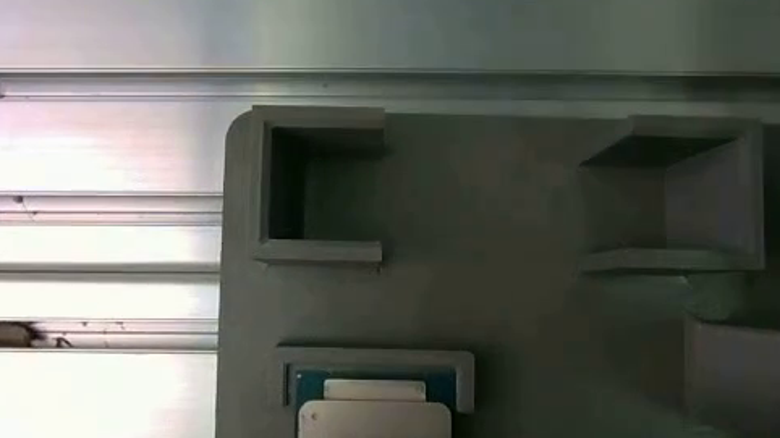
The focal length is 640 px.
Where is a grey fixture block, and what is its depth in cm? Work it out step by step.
Pixel: (670, 181)
Opposite edges: (585, 195), (763, 195)
Size in the image = 763 - 585 = 178 px
True size ≈ 4.9 cm
Distance = focal length × true size / size in the image = 640 × 4.9 / 178 = 17.6 cm
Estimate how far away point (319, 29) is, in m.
0.204
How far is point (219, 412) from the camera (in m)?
0.192
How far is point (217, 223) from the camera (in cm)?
20.0
